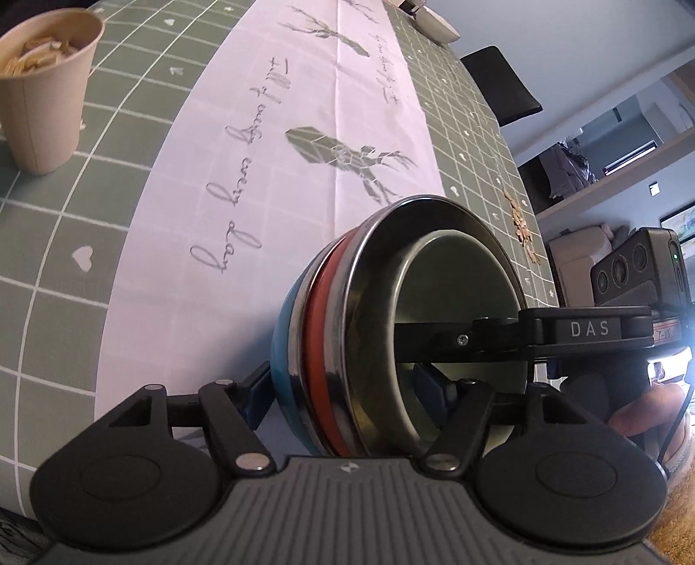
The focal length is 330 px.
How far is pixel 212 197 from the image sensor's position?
0.648 feet

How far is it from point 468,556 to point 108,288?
0.619ft

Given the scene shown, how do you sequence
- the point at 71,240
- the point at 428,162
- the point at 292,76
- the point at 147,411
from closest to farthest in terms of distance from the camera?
the point at 147,411, the point at 71,240, the point at 292,76, the point at 428,162

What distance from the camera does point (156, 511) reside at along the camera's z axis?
4.1 centimetres

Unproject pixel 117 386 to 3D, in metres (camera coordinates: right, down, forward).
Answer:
(-0.118, 0.049, 0.130)

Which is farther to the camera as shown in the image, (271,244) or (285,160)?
(285,160)

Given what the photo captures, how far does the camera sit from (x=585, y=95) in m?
1.034

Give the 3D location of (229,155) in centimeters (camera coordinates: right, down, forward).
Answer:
(-8.9, -10.0, 21.5)

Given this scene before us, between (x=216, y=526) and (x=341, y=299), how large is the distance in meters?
0.073

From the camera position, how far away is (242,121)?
23.3 cm

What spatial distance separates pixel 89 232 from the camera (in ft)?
0.465

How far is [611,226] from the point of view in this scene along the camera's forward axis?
2138 mm

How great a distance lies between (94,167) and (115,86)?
0.089 meters

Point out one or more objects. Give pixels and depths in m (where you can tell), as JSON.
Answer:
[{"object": "pale green bowl", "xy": [455, 304], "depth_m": 0.152}, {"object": "beige paper cup", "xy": [38, 88]}, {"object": "small white bowl", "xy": [434, 21], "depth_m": 0.656}]

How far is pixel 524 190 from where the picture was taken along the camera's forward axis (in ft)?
1.902

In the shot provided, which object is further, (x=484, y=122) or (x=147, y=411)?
(x=484, y=122)

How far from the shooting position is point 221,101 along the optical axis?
22.6cm

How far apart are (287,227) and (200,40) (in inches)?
9.59
